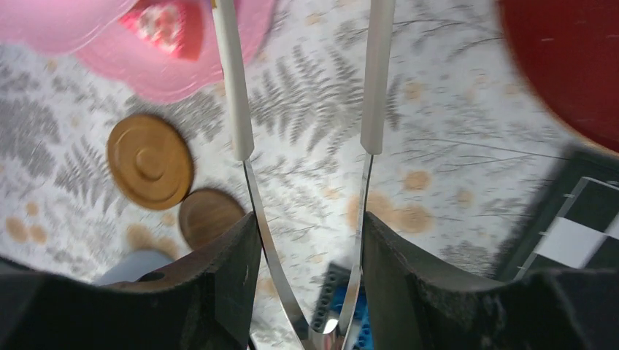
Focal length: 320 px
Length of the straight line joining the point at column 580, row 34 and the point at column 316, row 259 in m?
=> 0.295 meters
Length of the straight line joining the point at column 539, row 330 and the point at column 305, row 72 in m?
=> 0.283 meters
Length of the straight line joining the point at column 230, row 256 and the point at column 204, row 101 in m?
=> 0.269 meters
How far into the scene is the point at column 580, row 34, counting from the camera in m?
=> 0.231 meters
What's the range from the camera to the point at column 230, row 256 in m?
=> 0.090 meters
